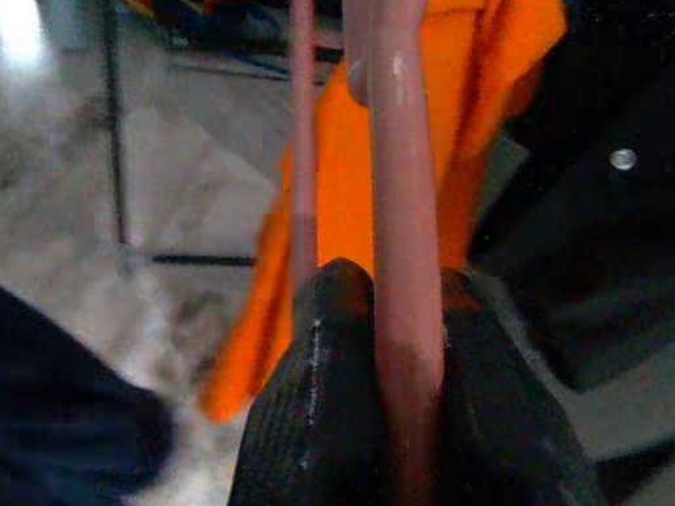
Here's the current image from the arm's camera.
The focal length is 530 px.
* **the spot at pixel (113, 296) / the spot at pixel (192, 312) distance (cm):** 12.9
* **farther from viewpoint the spot at pixel (113, 296) vs the spot at pixel (433, 454):** spot at pixel (113, 296)
* **depth to the spot at pixel (444, 452) (cm):** 6.0
* **Distance (the spot at pixel (409, 118), the spot at pixel (414, 33)) (cm):** 1.3
